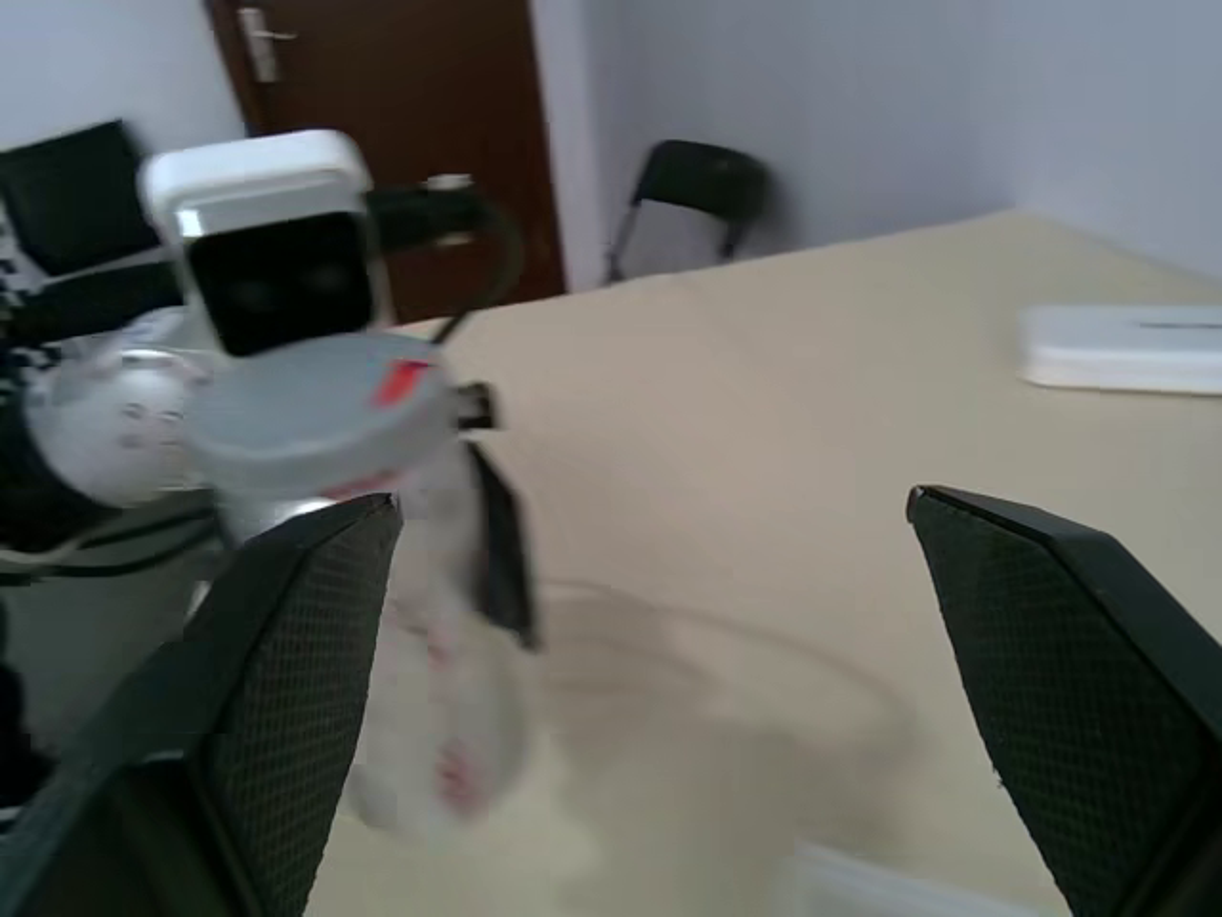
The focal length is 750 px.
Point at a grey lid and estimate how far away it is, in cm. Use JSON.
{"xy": [337, 409], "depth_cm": 14.7}
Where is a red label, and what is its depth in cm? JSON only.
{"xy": [401, 381], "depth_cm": 15.8}
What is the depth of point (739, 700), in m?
0.303
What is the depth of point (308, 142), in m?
0.168
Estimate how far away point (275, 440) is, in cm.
14.2
